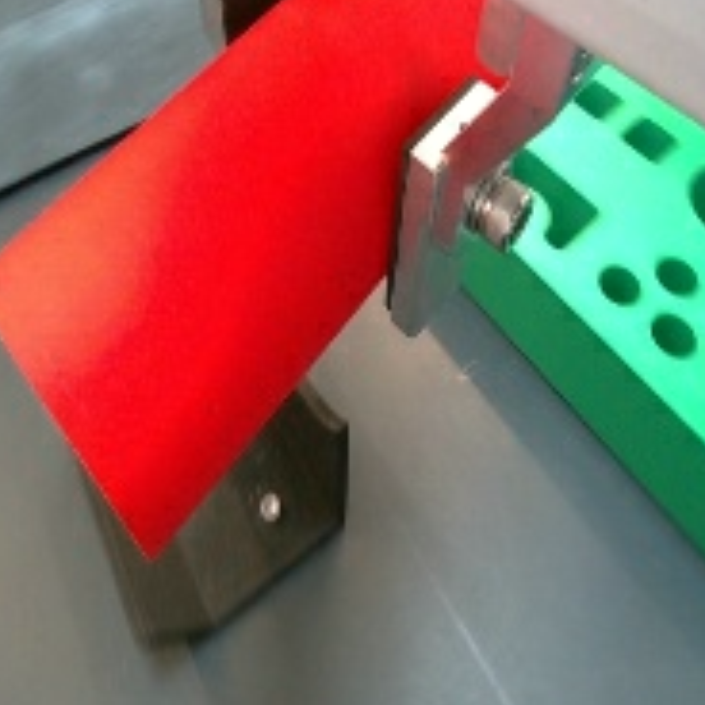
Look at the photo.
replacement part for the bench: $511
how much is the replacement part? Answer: $511
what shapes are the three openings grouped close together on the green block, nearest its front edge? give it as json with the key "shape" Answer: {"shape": "round"}
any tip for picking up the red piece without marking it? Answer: grip it gently and evenly so the smooth red surface doesn't get dented or scratched.
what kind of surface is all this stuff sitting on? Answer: a flat, dull grey surface
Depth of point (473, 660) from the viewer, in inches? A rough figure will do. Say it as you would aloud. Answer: eleven inches
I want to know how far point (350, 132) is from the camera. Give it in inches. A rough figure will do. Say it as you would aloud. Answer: five inches
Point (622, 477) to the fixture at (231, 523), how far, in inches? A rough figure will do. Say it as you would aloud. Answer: eight inches
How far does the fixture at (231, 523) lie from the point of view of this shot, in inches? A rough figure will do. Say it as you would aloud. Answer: twelve inches
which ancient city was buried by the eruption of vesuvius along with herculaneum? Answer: pompeii
